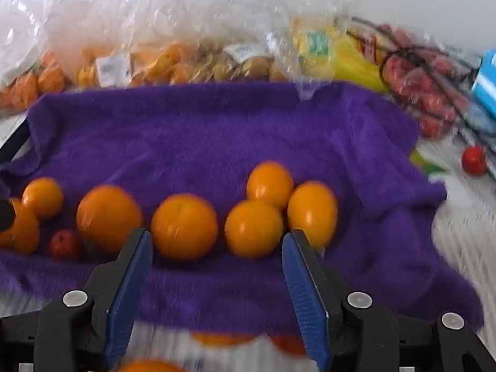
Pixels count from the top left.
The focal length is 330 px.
Which way the red fruit at (65, 246) moves to reach the purple towel at (159, 143), left or right in the image: right.
Along the image's vertical axis, the tangerine at (185, 229) is displaced from the purple towel at (159, 143) in this direction: down.
The photo shows the tangerine at (185, 229), relative to the red fruit at (65, 246), on the right.
the red fruit at (65, 246) is the destination; in depth from the camera, the purple towel at (159, 143) goes closer
the depth move for the purple towel at (159, 143) to reach the tangerine at (185, 229), relative to the camera, is closer
The purple towel at (159, 143) is the target; the vertical direction the red fruit at (65, 246) needs to travel in the image is up.
